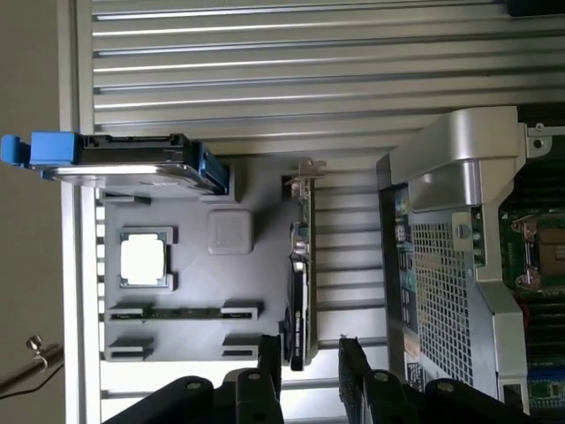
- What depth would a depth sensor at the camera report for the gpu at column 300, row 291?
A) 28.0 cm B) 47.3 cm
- A
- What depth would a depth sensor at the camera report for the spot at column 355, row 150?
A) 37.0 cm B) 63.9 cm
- A
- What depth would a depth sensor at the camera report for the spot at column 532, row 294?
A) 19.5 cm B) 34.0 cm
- B
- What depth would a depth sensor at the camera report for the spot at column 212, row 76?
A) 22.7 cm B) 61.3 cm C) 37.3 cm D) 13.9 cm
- C
